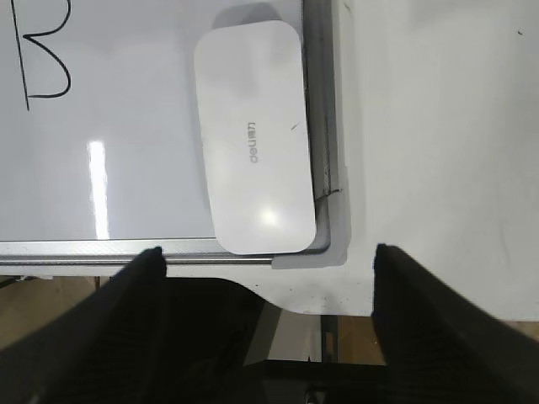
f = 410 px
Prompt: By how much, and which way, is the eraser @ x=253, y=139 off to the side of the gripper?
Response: Left: 0.5 cm

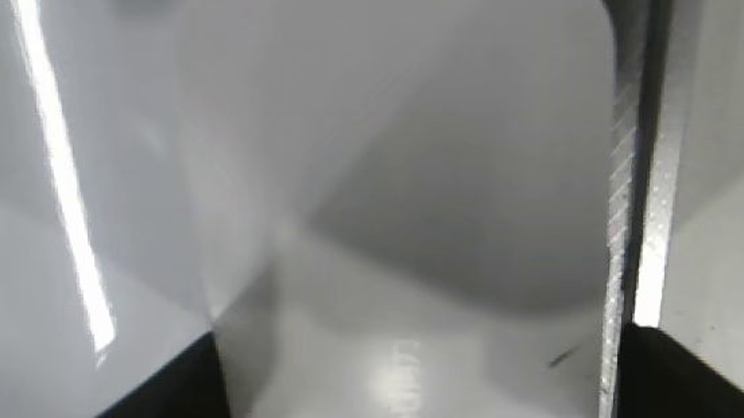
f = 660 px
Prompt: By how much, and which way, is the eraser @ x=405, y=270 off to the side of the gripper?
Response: Left: 0.4 cm

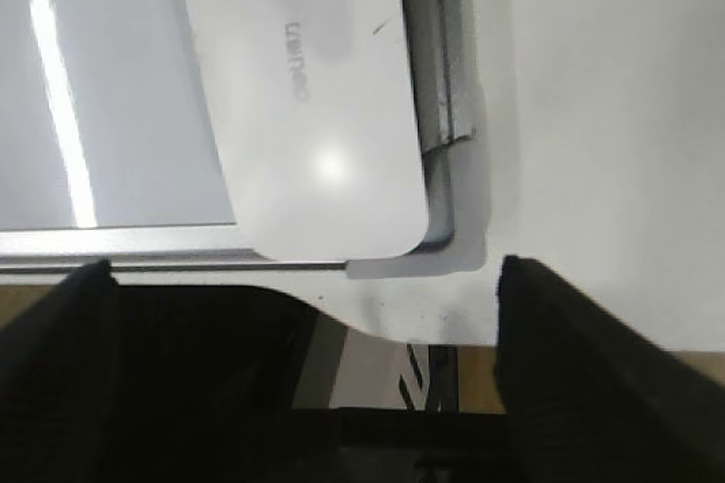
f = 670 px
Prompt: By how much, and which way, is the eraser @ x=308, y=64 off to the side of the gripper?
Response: Right: 0.3 cm

